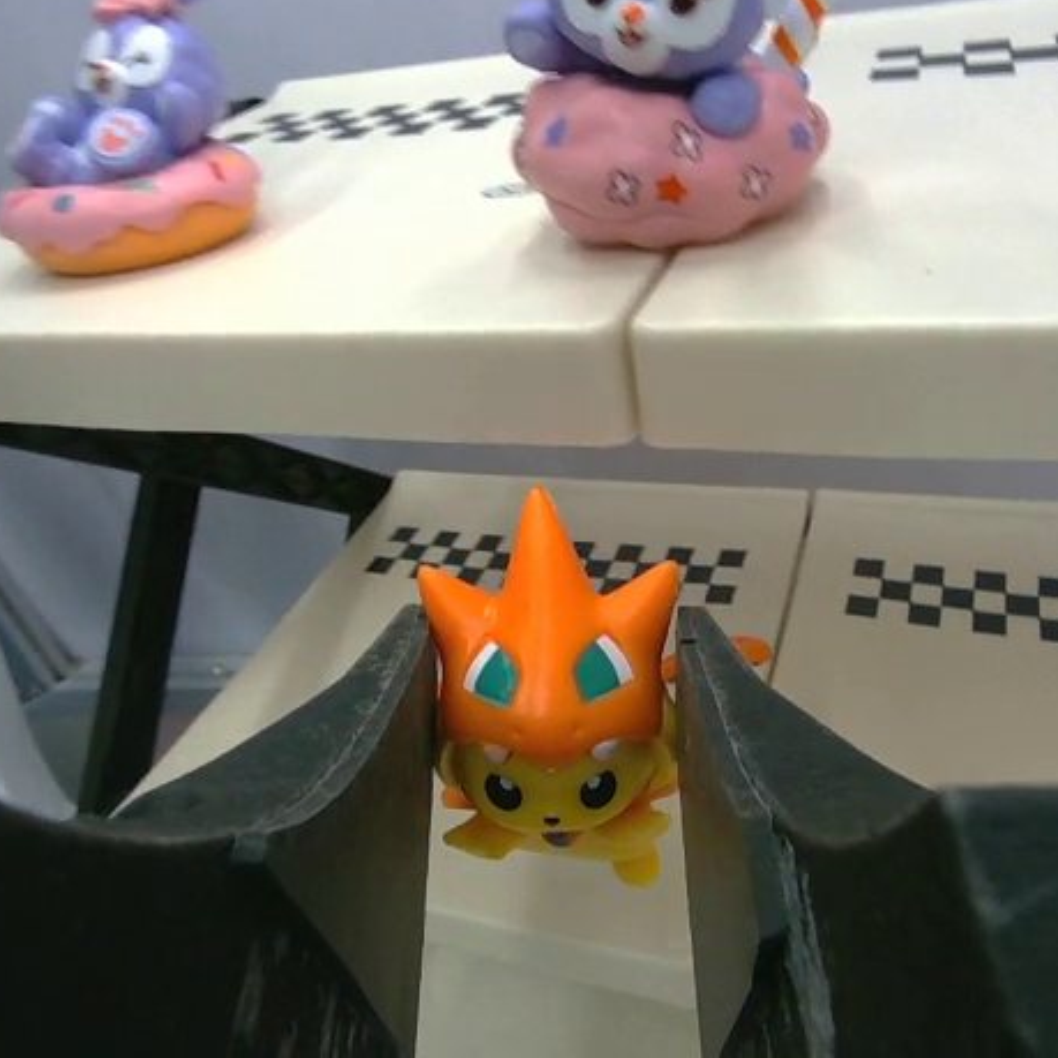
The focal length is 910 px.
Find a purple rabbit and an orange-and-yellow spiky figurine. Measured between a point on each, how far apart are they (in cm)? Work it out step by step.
Purple rabbit: at (653, 19), depth ≈ 13.8 cm
Orange-and-yellow spiky figurine: at (556, 706), depth ≈ 12.4 cm
Difference in the image plane ≈ 10.3 cm
Depth difference = 13.8 - 12.4 = 1.4 cm
Total distance = √(difference in the image plane² + depth difference²) = √(10.3² + 1.4²) = 10.4 cm
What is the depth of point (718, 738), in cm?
9.0
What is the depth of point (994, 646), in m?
0.35
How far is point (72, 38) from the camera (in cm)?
47.6
